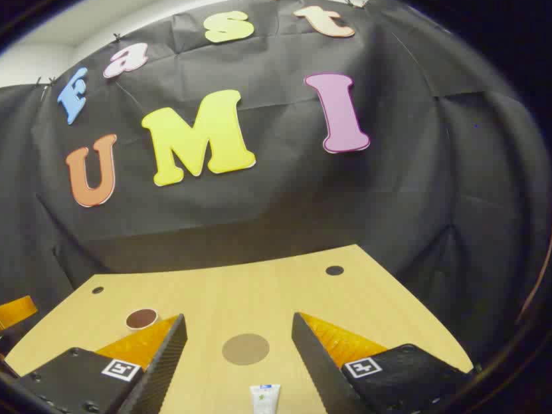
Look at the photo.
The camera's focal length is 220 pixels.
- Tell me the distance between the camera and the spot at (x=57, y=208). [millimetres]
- Roughly 616 mm
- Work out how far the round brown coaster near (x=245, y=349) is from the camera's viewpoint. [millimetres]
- Roughly 303 mm
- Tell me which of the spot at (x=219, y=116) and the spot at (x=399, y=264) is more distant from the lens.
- The spot at (x=399, y=264)
